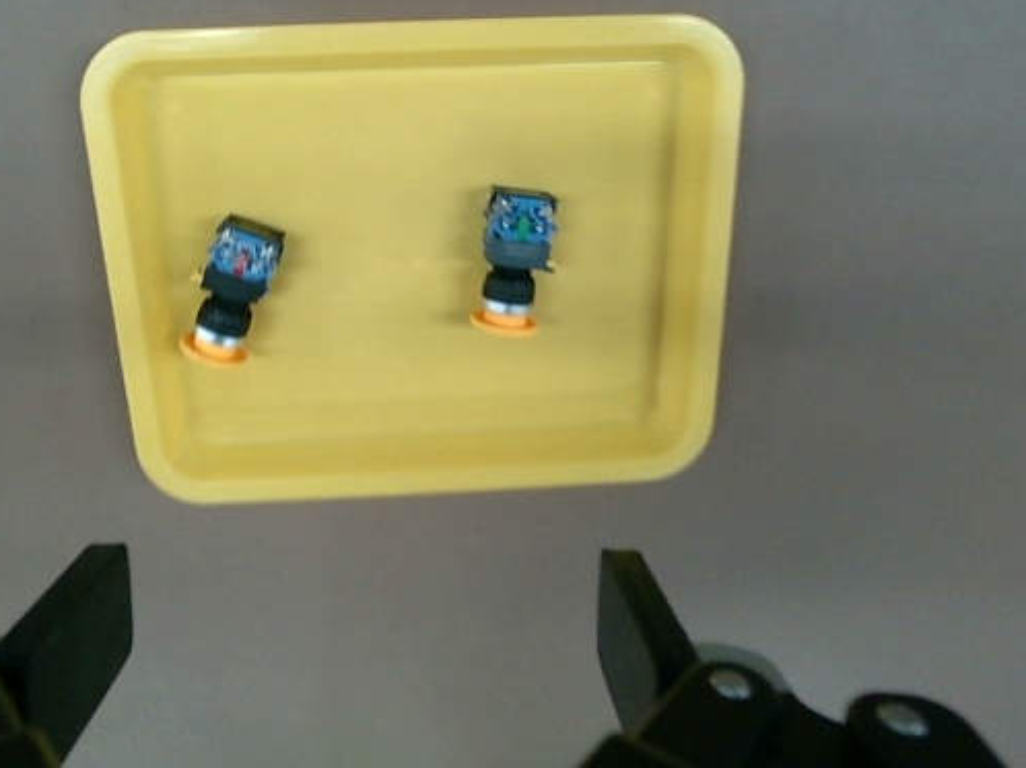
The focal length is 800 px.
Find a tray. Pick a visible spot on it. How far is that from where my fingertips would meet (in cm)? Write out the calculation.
Where the fingertips would meet: at (373, 567), depth ≈ 16.4 cm
Tray: at (382, 386), depth ≈ 47.9 cm
Forward = object depth − fingertip depth = 47.9 − 16.4 = 31.5 cm
Right of the fingertips ≈ -1.5 cm
Down from the fingertips ≈ 0.6 cm
Distance = √(forward² + right² + down²) = √(31.5² + (-1.5)² + 0.6²) = 31.5 cm
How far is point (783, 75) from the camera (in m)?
0.433
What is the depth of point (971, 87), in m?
0.439
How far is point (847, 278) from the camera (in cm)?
47.0
